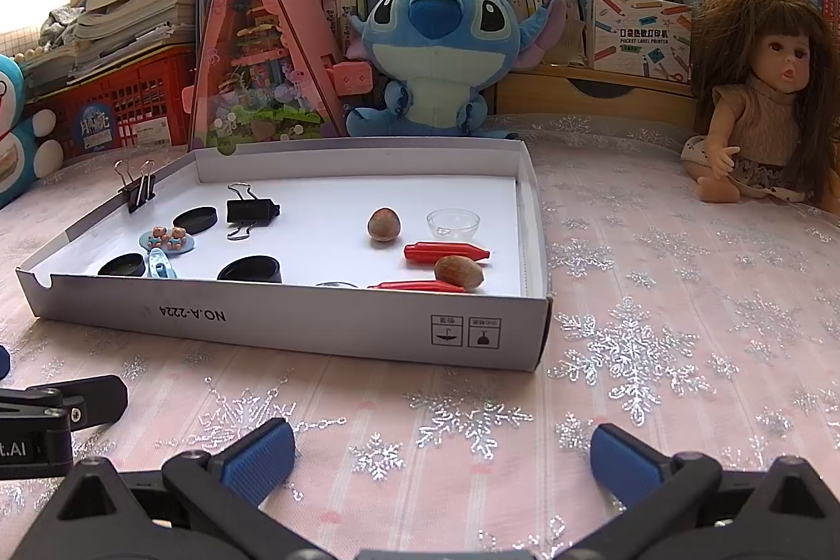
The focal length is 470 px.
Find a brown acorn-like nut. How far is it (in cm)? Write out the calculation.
Location: (460, 271)
Edge pixels: (435, 263), (483, 278)
Size in the image = √((483 − 435)² + (278 − 263)²) = 50 px
Physical size ≈ 2.4 cm
Distance from the camera = focal length × physical size / size in the image = 470 × 2.4 / 50 = 22.6 cm
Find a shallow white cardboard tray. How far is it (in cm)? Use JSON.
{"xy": [328, 186], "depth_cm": 35.0}
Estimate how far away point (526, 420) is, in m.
0.17
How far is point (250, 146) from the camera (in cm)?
36.9
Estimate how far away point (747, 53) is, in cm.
32.3
